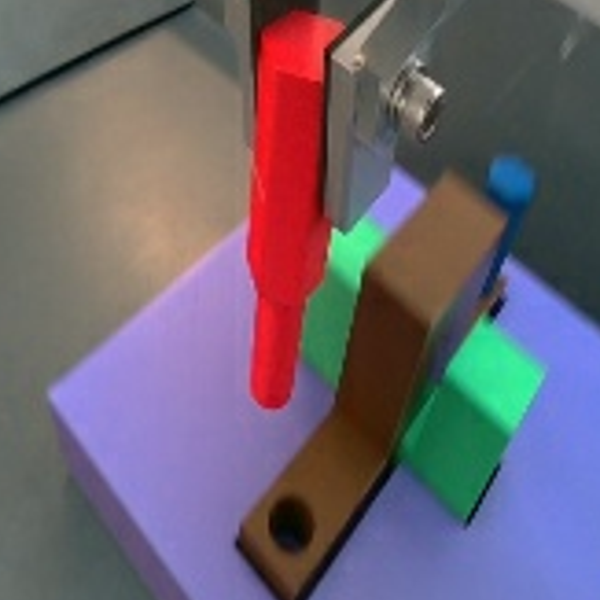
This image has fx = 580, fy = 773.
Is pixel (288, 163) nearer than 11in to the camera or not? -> yep
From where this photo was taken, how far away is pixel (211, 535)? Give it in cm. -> 23.7cm
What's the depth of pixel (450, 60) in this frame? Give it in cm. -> 41.3cm
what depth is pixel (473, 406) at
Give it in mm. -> 223mm
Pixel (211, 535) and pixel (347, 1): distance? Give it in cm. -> 34.0cm
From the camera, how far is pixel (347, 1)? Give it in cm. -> 45.4cm
